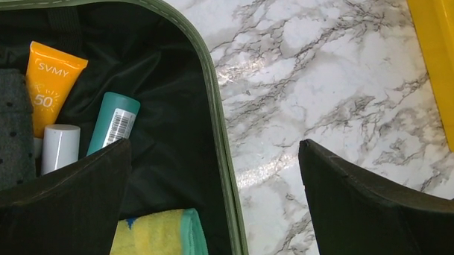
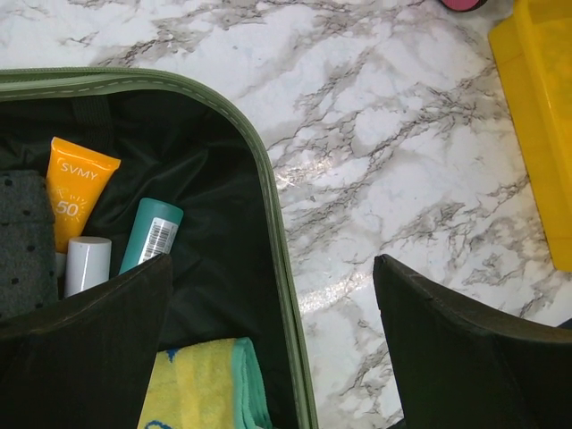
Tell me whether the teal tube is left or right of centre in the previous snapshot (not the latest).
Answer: left
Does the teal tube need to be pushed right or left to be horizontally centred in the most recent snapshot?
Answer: right
